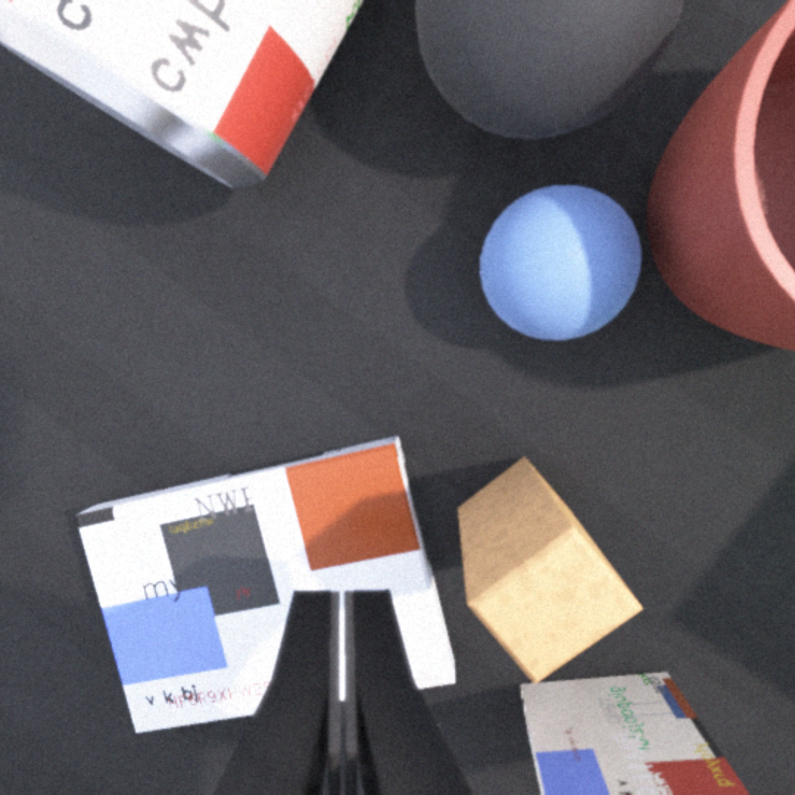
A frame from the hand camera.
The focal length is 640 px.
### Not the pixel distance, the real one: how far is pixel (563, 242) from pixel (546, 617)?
About 2.3 in.

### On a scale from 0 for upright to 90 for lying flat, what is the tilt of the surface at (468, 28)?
About 40°.

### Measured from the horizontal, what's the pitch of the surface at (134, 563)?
About 0°.

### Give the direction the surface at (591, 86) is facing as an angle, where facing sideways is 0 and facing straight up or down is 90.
About 27°.

